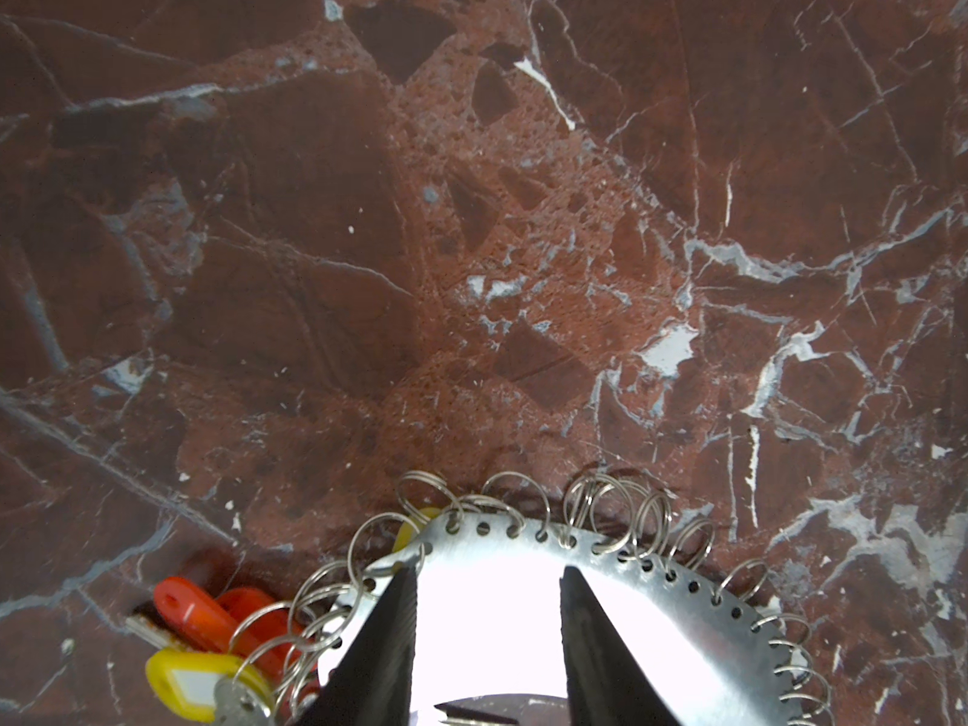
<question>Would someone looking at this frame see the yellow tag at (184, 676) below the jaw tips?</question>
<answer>Yes</answer>
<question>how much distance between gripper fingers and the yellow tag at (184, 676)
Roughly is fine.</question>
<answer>Approximately 10 cm</answer>
